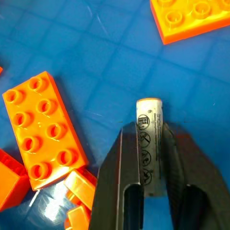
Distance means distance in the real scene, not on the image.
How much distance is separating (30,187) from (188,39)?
13.0cm

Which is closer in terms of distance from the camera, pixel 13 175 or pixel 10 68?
pixel 13 175

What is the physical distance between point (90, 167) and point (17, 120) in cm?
5.2

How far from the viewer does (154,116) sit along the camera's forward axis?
0.313ft

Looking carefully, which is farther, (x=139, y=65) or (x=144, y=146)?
(x=139, y=65)

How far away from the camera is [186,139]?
0.254 ft

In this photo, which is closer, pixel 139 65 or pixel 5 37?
pixel 139 65

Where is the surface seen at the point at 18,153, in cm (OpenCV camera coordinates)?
(-5.9, 2.3, 11.6)

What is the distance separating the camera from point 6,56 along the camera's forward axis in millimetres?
137

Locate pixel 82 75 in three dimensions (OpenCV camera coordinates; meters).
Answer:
(-0.021, -0.026, 0.122)

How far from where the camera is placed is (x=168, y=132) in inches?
3.38

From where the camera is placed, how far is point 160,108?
100 mm

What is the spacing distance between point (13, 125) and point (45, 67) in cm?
4.3

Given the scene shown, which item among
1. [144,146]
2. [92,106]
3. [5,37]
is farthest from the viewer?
[5,37]

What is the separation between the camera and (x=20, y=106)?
0.116 metres

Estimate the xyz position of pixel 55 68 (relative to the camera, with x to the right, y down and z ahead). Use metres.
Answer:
(-0.039, -0.031, 0.127)

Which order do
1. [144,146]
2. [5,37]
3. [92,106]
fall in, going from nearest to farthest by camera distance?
[144,146] < [92,106] < [5,37]

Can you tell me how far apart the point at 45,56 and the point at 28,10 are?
4.7 centimetres

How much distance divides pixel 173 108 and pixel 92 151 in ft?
0.173

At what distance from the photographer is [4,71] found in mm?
134

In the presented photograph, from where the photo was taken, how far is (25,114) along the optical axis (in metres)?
0.111

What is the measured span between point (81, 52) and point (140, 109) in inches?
2.36

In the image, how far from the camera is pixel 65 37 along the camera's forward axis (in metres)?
0.133
